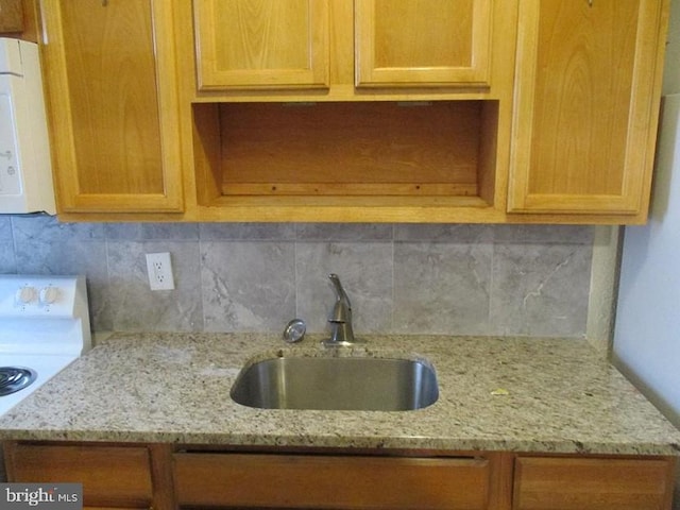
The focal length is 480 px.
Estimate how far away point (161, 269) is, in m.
1.648
